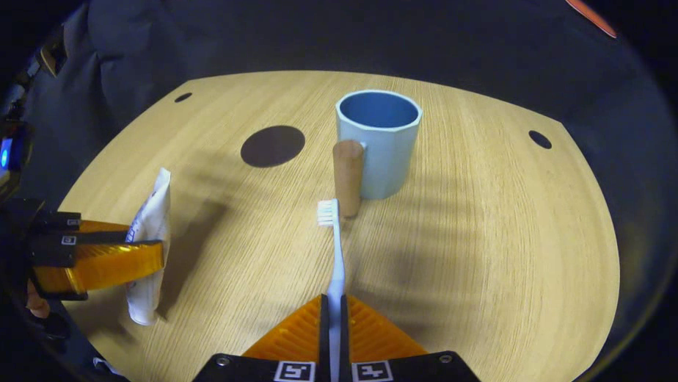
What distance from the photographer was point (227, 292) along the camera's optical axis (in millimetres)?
169

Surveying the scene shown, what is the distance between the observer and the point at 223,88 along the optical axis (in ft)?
1.50

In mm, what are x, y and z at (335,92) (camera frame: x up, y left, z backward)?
(203, 4, -390)

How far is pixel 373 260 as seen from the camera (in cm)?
18.8

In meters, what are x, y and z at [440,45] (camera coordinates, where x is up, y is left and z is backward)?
(0.316, -0.196, -0.334)

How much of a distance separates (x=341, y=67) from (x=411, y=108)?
357mm

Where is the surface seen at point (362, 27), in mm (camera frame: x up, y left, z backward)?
(358, -50, -347)

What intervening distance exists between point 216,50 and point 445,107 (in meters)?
0.55

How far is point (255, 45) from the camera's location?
16.68 inches

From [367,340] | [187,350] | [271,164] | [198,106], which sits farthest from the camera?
[198,106]

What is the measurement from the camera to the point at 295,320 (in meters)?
0.10

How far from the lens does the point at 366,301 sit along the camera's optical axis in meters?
0.17

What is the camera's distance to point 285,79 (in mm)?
447

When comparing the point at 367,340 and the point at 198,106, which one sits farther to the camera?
the point at 198,106

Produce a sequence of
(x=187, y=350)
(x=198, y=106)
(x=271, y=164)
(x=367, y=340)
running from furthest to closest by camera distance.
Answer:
(x=198, y=106)
(x=271, y=164)
(x=187, y=350)
(x=367, y=340)

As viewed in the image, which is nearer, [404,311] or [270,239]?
[404,311]

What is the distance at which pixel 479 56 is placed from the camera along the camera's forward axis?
12.60 inches

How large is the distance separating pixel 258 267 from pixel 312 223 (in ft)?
0.22

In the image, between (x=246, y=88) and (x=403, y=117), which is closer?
(x=403, y=117)

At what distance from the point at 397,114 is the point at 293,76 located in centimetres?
35.9

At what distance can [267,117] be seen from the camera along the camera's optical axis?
0.34 meters

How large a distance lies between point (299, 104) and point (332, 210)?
0.863 feet

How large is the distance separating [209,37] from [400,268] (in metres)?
0.66
